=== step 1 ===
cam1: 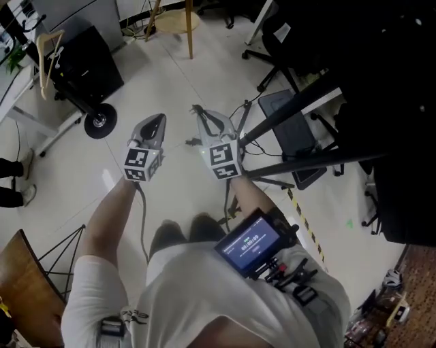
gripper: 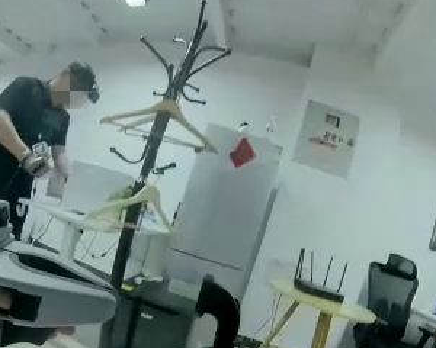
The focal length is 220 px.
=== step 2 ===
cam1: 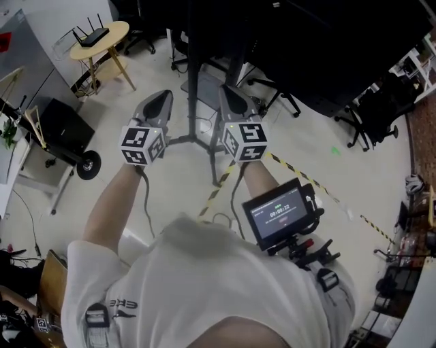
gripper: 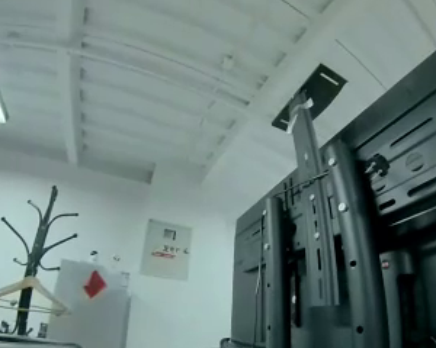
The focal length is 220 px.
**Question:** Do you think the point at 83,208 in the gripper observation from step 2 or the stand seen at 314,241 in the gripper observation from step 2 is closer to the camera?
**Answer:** Out of the point at 83,208 in the gripper observation from step 2 and the stand seen at 314,241 in the gripper observation from step 2, closest to the camera is the stand seen at 314,241 in the gripper observation from step 2.

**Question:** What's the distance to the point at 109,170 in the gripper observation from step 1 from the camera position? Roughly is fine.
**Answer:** From the lens, the point at 109,170 in the gripper observation from step 1 is about 102 cm away.

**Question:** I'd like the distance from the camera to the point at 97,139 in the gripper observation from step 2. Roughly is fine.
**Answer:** The depth at the point at 97,139 in the gripper observation from step 2 is 234 cm.

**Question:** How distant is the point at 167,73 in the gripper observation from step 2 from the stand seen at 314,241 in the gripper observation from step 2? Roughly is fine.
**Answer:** In the real scene, the stand seen at 314,241 in the gripper observation from step 2 and the point at 167,73 in the gripper observation from step 2 are separated by 177 cm, point to point.

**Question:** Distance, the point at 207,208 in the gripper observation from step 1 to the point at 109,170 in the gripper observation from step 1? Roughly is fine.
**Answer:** Measured in 3D, the distance from the point at 207,208 in the gripper observation from step 1 to the point at 109,170 in the gripper observation from step 1 is 59 cm.

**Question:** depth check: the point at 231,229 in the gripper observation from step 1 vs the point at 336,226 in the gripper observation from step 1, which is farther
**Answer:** Of the point at 231,229 in the gripper observation from step 1 and the point at 336,226 in the gripper observation from step 1, the more remote from the camera is the point at 336,226 in the gripper observation from step 1.

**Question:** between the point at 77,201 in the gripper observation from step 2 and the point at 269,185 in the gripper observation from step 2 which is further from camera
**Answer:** In terms of distance to the camera, between the point at 77,201 in the gripper observation from step 2 and the point at 269,185 in the gripper observation from step 2 the larger belongs to the point at 269,185 in the gripper observation from step 2.

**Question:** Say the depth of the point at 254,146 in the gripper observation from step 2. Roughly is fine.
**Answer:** The point at 254,146 in the gripper observation from step 2 sits 237 cm from the camera.

